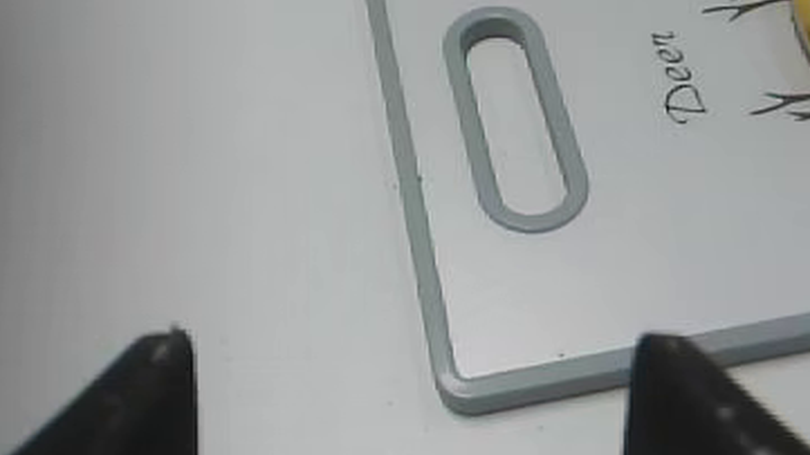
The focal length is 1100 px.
Prompt: Nudging the slot handle sideways with fingers on its right side in the camera's view: away from the gripper or toward the gripper?
Response: Toward the gripper.

Prompt: If you counted objects on each side of the photo's vertical midline, which side's count, right or left, would include the board near (562, 270)?
Response: Right.

Prompt: Turn this photo upside down. Is the slot handle then to the left or right of the gripper?
Response: Left.

